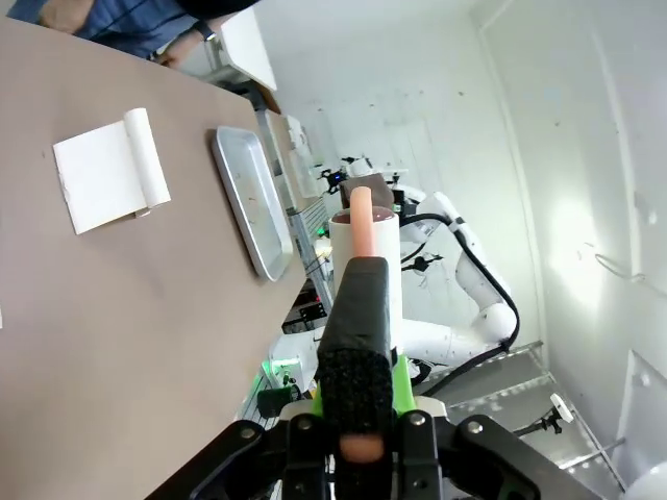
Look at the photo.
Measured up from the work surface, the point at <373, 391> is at 29 centimeters.
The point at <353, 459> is 28 centimeters above the work surface.
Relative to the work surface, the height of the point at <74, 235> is 0 centimeters.
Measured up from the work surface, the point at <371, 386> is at 29 centimeters.
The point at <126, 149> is 7 centimeters above the work surface.
